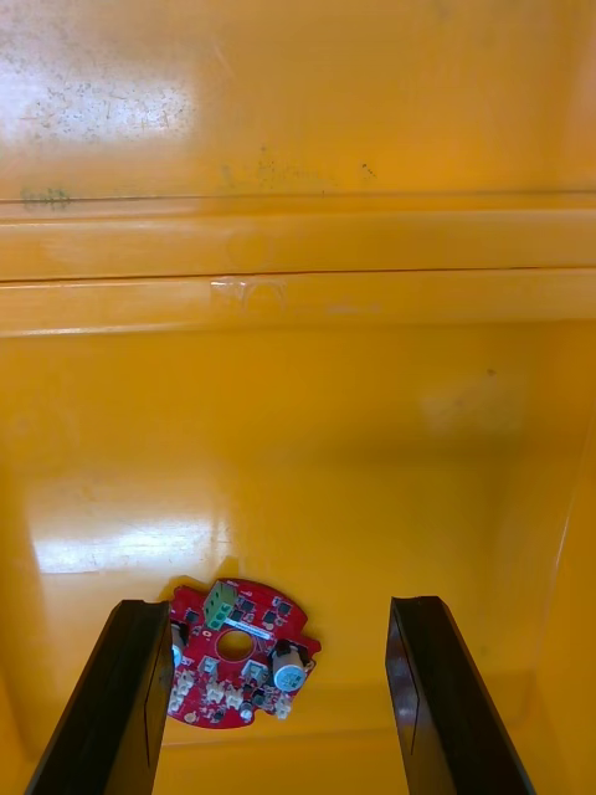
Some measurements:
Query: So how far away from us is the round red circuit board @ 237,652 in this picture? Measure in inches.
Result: 10.1 inches or so.
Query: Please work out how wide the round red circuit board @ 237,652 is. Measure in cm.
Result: My estimate is 7.1 centimeters.
